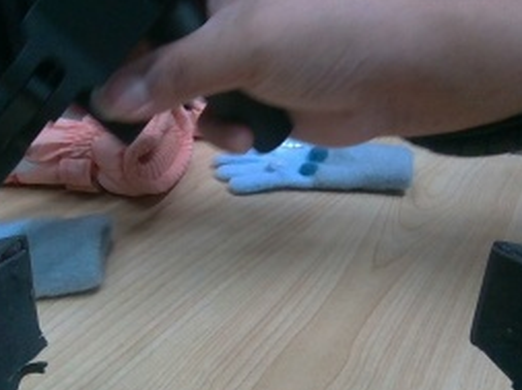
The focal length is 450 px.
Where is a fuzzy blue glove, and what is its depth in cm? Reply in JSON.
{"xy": [368, 166], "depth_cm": 29.3}
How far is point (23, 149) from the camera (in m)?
0.164
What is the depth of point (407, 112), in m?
0.175
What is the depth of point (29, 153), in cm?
27.4
